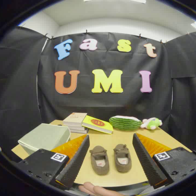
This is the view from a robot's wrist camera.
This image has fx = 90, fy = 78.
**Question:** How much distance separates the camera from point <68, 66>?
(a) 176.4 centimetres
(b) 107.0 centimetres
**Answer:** (b)

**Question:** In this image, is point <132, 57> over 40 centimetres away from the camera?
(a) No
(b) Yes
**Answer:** (b)

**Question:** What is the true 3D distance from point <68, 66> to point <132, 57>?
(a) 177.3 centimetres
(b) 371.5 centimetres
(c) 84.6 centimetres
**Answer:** (c)

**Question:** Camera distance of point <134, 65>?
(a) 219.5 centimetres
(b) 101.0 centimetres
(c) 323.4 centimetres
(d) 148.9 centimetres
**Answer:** (b)

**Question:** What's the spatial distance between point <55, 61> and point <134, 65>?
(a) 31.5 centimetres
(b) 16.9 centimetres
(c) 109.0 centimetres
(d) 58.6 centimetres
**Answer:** (c)

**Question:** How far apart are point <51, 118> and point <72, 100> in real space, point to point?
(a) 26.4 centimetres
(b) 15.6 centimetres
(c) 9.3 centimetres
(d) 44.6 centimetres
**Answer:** (d)

